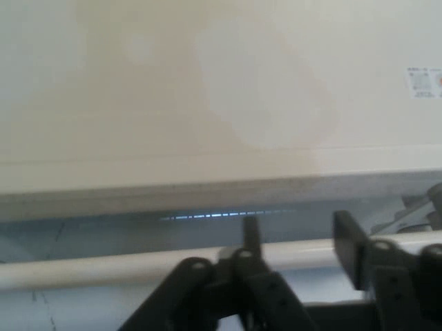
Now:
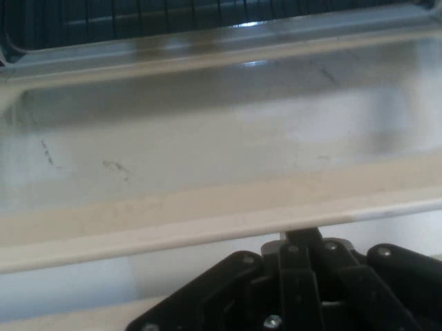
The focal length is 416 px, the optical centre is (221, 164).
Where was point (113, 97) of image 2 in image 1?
[107, 288]
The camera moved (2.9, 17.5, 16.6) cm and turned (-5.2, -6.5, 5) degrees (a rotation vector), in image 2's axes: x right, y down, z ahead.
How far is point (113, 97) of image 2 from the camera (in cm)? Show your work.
In image 1: (107, 288)
Lens distortion: small
Corrected for the turn = (107, 288) rotated by (5.2, 6.5, -5) degrees = (167, 253)
Shift in y = 253 - 97 = 156 px
Pixels from centre = 253 - 164 = 89 px
Depth = (focal length × move down - pixels from centre × move ahead) / shift = (416 × 17.5 - 89 × 16.6) / 156 = (7280 - 1477.4) / 156 = 5802.6 / 156 = 37.2 cm
